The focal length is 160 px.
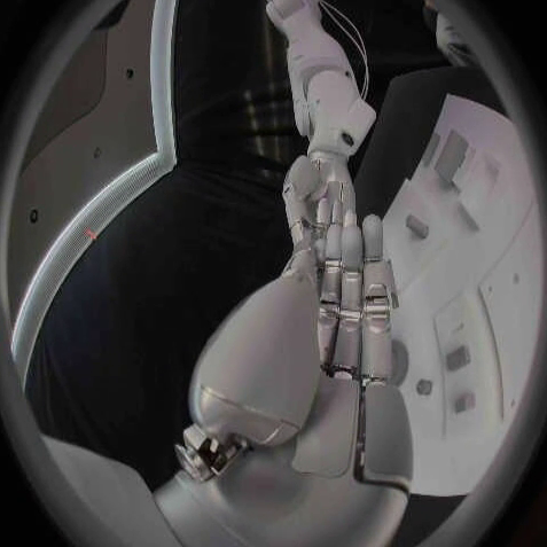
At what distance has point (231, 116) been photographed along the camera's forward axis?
1.096 m

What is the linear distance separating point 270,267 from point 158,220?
0.975 metres

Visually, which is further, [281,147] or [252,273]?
[281,147]

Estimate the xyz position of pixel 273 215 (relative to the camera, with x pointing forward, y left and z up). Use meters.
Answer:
(1.273, 0.002, 0.396)

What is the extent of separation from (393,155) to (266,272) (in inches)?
32.22

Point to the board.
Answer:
[493, 286]

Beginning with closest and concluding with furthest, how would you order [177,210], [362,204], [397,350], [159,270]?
[397,350] < [362,204] < [159,270] < [177,210]

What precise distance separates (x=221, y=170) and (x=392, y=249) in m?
1.727

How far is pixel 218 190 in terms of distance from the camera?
1.341 m

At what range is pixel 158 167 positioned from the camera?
4.275 ft

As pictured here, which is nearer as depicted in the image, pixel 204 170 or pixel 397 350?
pixel 397 350

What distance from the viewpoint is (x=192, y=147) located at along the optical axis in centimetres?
138.8

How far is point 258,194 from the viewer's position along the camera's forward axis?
1.397 meters

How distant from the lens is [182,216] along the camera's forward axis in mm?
1107

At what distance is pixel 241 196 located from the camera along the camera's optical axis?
1.340m

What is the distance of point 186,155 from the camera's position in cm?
146.8

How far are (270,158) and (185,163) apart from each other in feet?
3.635

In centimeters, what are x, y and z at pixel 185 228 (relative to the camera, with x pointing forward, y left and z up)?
(104.7, 66.9, 27.1)
